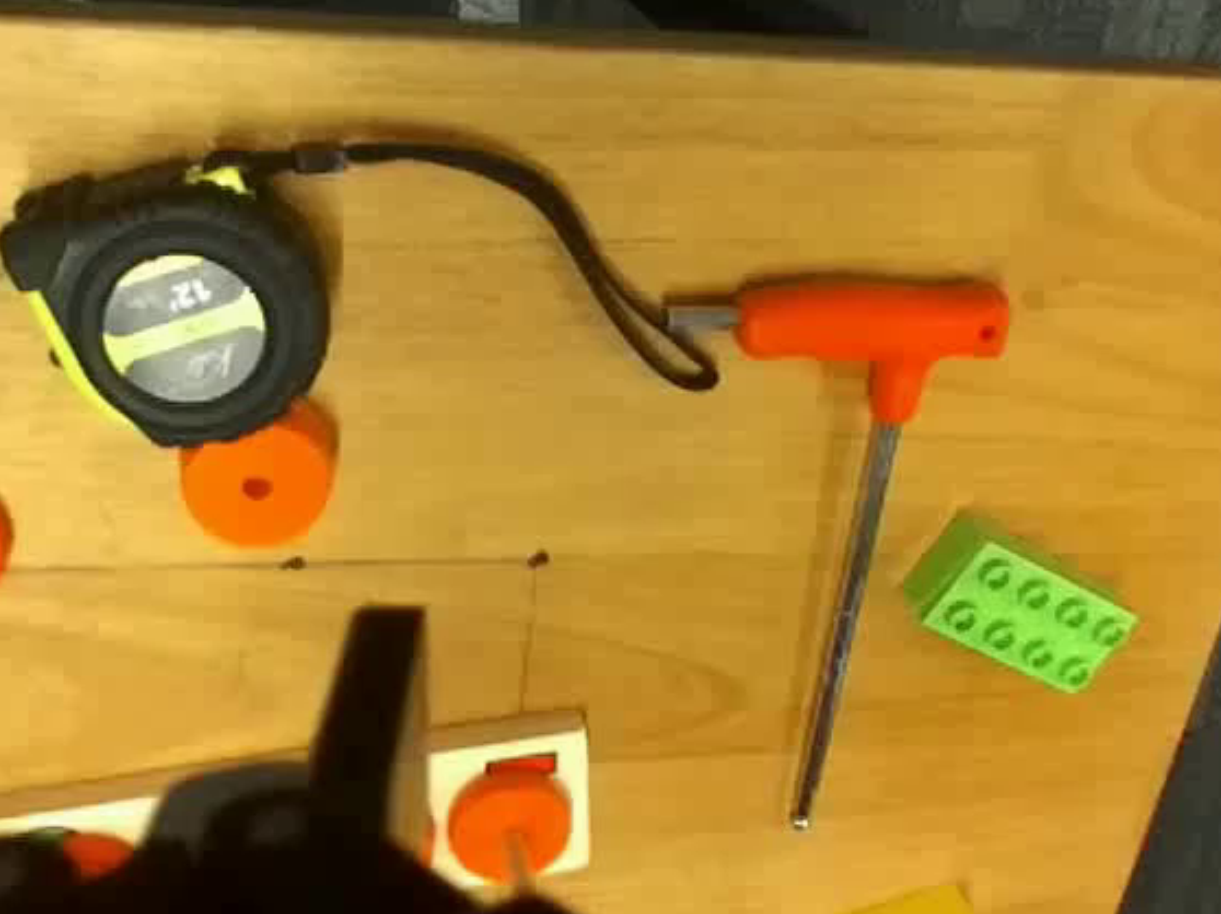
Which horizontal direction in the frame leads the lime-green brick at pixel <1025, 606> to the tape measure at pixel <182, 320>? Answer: Left
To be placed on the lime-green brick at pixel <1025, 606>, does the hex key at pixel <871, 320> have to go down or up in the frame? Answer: Down
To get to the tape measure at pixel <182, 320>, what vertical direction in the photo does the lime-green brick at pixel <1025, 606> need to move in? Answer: Up
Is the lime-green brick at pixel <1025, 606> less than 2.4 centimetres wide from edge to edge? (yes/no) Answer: No
